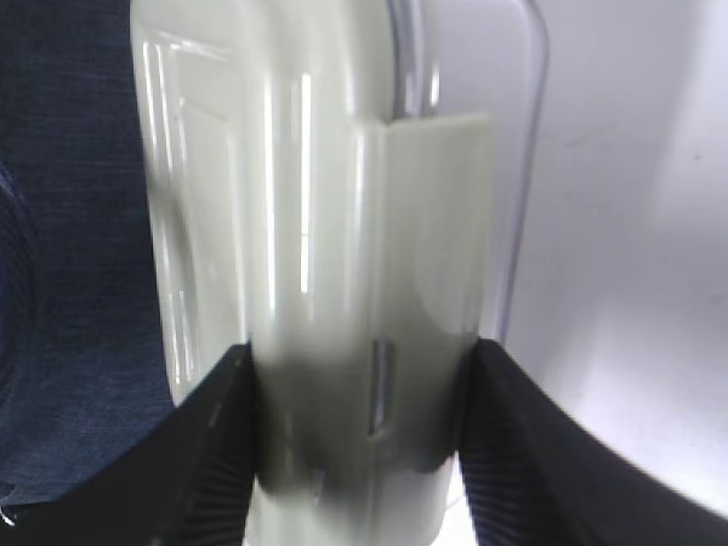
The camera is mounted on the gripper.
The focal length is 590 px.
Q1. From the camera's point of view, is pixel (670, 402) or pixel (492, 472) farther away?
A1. Pixel (670, 402).

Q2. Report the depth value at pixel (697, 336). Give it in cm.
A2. 12.4 centimeters.

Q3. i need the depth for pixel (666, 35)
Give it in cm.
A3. 12.5 centimeters.

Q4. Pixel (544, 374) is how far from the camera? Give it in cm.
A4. 15.3 centimeters.

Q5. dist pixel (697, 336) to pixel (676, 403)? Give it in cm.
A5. 1.5 centimeters.

